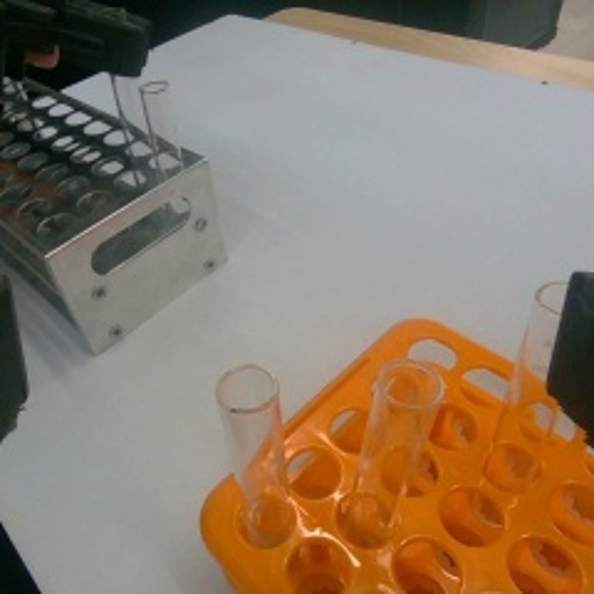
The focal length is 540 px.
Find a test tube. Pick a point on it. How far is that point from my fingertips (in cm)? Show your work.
Where the fingertips would meet: pixel (289, 338), depth ≈ 11.2 cm
Test tube: pixel (248, 389), depth ≈ 13.2 cm
Ahead = object depth − fingertip depth = 13.2 − 11.2 = 2.0 cm
Right of the fingertips ≈ -0.8 cm
Down from the fingertips ≈ 1.4 cm
Distance = √(ahead² + right² + down²) = √(2.0² + (-0.8)² + 1.4²) = 2.6 cm
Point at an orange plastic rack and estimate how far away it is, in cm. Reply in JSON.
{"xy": [585, 538], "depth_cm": 15.6}
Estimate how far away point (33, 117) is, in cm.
35.8
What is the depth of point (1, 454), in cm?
26.1
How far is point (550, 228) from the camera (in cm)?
31.8
